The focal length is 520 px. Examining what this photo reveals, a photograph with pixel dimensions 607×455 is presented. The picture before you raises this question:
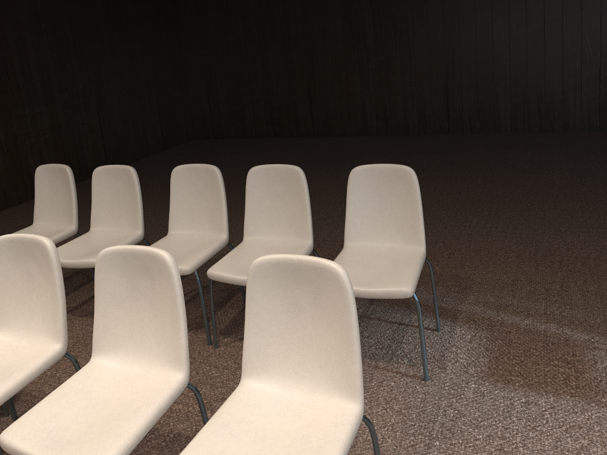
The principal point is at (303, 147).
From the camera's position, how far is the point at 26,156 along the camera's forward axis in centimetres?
631

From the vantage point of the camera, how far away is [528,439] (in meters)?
1.98

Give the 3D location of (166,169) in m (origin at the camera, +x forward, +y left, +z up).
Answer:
(7.27, 1.92, -0.31)

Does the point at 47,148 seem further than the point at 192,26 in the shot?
No

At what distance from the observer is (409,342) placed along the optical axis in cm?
267

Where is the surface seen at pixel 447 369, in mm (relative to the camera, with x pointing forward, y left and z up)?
(2434, -676, -1041)

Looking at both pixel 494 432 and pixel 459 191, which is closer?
pixel 494 432

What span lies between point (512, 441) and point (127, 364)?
149 cm

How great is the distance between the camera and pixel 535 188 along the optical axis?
484 centimetres

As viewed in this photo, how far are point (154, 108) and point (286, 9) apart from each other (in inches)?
104

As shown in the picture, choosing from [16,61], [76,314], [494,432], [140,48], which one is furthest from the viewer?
[140,48]

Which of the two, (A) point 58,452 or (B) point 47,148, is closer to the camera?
(A) point 58,452

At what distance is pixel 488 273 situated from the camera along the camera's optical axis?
130 inches

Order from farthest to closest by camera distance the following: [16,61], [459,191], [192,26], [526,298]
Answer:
[192,26]
[16,61]
[459,191]
[526,298]

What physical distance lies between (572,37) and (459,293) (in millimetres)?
4943

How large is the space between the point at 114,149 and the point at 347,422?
680 cm

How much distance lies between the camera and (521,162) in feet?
18.8

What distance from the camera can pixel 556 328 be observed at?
2660 mm

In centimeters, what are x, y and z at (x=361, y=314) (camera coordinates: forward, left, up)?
(299, -34, -96)

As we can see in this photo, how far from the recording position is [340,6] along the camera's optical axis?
25.6 feet

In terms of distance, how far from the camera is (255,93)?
870 cm

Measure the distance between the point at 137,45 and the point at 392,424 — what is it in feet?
23.6

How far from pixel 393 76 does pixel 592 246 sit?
4567 millimetres
